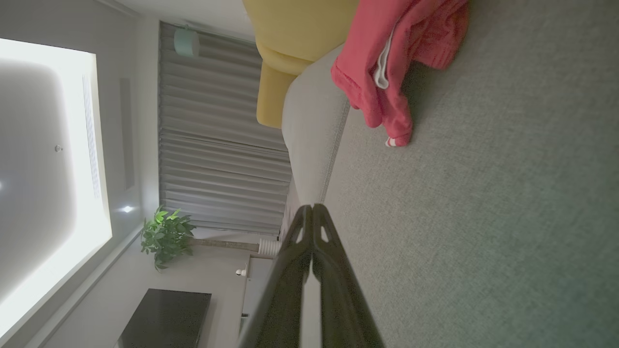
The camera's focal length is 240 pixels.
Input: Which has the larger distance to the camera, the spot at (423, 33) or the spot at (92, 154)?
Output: spot at (92, 154)
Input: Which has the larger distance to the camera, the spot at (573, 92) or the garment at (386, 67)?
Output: garment at (386, 67)
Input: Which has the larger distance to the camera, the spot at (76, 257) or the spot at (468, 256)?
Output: spot at (76, 257)
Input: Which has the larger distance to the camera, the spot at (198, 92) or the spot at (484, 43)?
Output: spot at (198, 92)
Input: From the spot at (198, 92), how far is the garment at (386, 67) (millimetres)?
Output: 3805
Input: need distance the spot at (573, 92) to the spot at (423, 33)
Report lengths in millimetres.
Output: 98
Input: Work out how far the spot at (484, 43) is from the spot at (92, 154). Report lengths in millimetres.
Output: 3550
